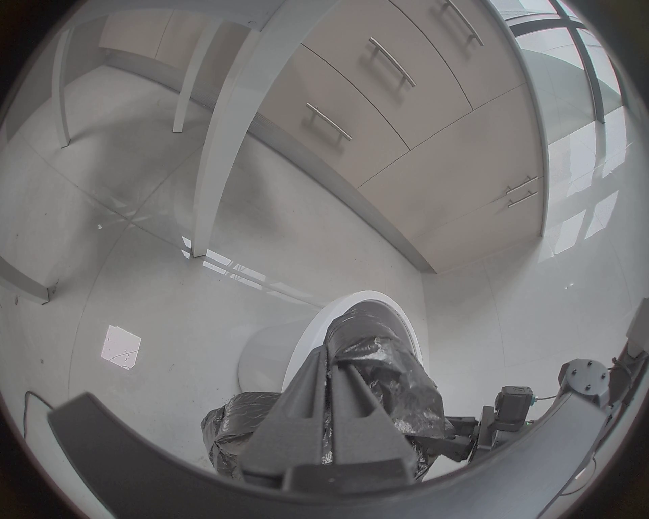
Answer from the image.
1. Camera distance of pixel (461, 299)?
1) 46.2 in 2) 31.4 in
2) 31.4 in
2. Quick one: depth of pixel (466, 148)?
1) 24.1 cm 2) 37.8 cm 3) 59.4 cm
2) 37.8 cm
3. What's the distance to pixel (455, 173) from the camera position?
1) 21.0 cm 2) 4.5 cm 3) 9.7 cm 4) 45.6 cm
4) 45.6 cm
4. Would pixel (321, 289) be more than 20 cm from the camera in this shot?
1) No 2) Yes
2) Yes
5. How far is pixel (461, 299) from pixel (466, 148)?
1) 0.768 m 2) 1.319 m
1) 0.768 m
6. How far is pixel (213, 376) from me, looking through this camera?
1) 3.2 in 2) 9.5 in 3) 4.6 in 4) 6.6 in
2) 9.5 in
